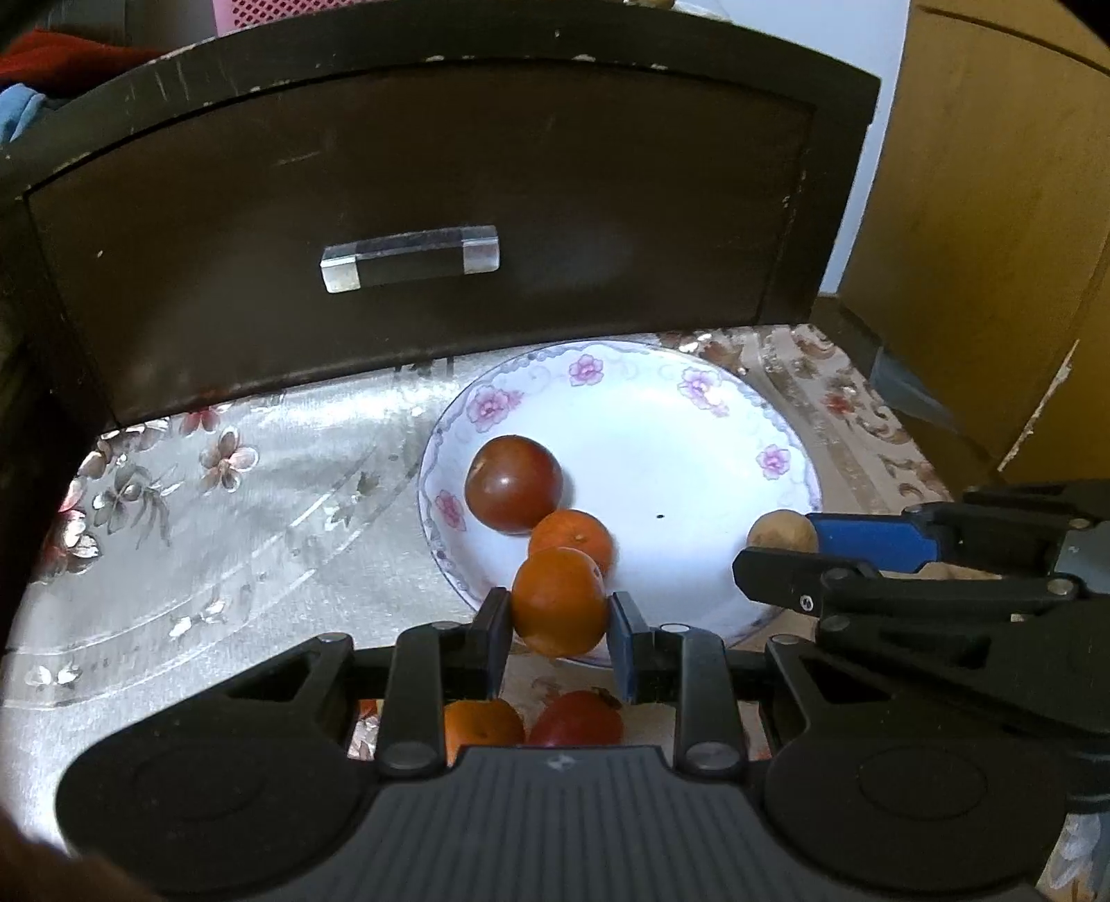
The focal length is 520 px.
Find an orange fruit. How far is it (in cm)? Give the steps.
Location: (580, 531)
Edges: (534, 527), (613, 549)
Size in the image = √((613 - 534)² + (549 - 527)²) = 82 px
Physical size ≈ 3.3 cm
Distance from the camera = focal length × physical size / size in the image = 520 × 3.3 / 82 = 20.9 cm
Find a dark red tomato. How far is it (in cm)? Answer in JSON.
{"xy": [580, 718], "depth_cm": 16.3}
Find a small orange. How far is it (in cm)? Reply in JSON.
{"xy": [494, 721], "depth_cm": 16.3}
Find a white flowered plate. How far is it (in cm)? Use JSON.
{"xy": [668, 449], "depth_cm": 26.1}
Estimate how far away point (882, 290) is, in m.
0.688
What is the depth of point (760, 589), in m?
0.153
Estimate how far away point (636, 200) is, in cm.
24.6
